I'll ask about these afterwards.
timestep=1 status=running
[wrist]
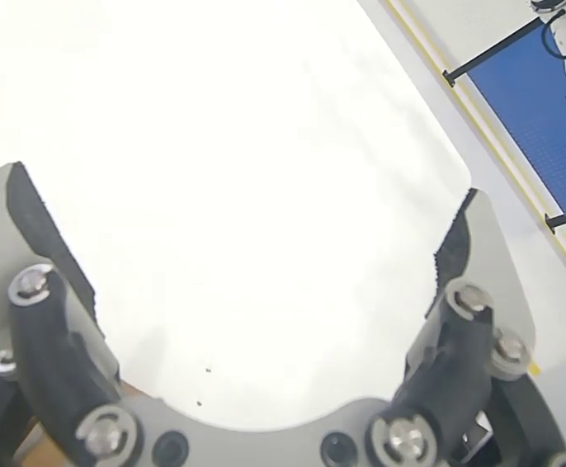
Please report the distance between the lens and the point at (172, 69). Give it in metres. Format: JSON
{"value_m": 0.379}
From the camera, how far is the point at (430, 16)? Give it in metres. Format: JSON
{"value_m": 2.849}
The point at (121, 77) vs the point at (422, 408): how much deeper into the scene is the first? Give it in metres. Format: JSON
{"value_m": 0.262}
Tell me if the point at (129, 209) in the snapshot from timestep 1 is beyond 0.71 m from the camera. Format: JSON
{"value": false}
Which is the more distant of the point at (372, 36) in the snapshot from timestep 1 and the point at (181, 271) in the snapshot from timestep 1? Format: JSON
{"value": "point at (372, 36) in the snapshot from timestep 1"}
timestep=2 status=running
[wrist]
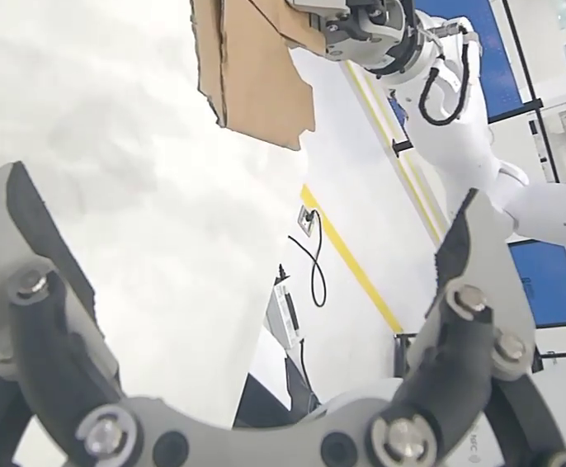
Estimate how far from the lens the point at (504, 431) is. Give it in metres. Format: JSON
{"value_m": 0.081}
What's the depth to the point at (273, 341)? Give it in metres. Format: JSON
{"value_m": 1.021}
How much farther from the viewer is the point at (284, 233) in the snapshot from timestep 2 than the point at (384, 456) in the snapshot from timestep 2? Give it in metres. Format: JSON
{"value_m": 0.618}
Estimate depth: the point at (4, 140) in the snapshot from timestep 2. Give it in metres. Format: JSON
{"value_m": 0.305}
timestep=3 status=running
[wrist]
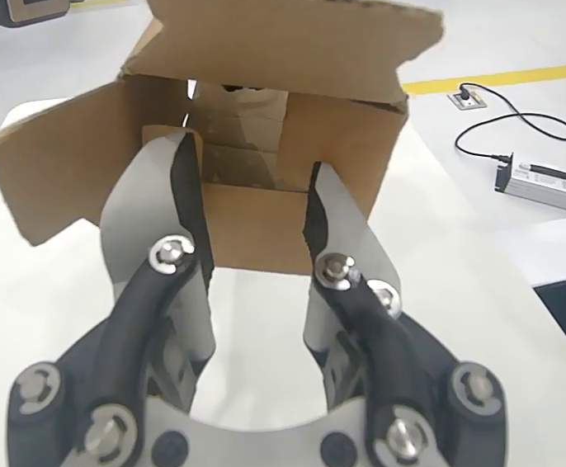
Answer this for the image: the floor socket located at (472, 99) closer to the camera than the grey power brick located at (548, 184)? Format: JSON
{"value": false}
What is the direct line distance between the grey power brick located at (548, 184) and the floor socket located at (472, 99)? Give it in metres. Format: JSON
{"value_m": 0.582}
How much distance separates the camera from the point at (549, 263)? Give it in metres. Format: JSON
{"value_m": 0.694}
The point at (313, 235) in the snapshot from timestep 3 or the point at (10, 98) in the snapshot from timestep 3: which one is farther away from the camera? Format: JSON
{"value": "point at (10, 98) in the snapshot from timestep 3"}
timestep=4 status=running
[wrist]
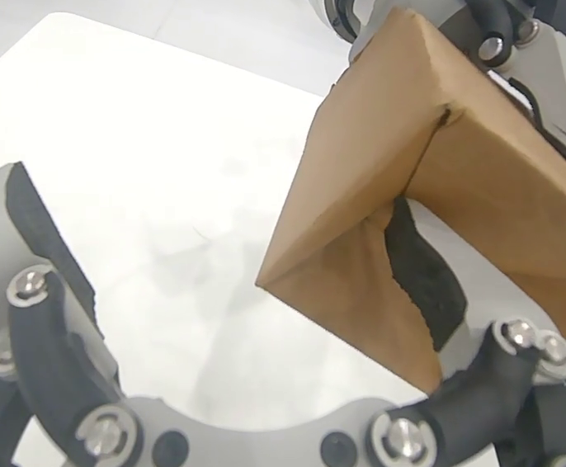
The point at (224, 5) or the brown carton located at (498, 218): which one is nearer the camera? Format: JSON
{"value": "brown carton located at (498, 218)"}
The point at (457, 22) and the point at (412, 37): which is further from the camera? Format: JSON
{"value": "point at (457, 22)"}
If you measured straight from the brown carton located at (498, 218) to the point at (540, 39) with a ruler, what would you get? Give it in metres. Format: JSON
{"value_m": 0.066}
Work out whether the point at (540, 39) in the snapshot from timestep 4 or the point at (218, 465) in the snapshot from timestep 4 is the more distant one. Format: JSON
{"value": "point at (540, 39) in the snapshot from timestep 4"}
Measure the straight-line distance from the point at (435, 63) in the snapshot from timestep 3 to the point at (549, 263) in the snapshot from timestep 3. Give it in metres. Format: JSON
{"value_m": 1.452}
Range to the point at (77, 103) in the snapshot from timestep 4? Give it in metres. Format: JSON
{"value_m": 0.446}
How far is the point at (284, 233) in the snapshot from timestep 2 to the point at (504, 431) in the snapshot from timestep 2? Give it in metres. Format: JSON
{"value_m": 0.598}
